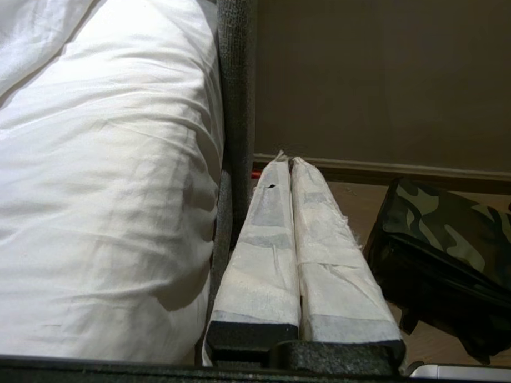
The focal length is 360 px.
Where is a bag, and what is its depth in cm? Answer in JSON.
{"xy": [459, 256], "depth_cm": 70.9}
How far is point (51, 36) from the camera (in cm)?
39.0
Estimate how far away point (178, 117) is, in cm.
37.5
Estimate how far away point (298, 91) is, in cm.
85.7
